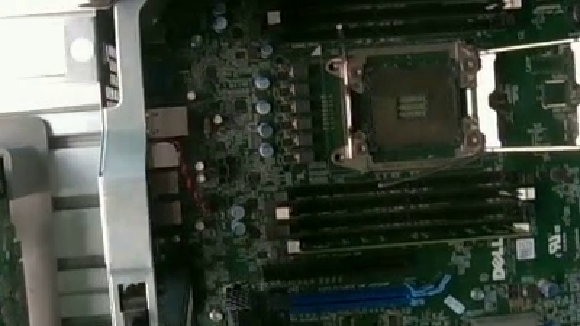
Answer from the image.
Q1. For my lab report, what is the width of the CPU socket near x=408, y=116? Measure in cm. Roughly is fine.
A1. ~8 cm

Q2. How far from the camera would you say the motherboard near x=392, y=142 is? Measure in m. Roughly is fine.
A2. ~0.35 m

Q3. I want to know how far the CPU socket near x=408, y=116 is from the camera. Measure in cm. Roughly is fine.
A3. ~35 cm

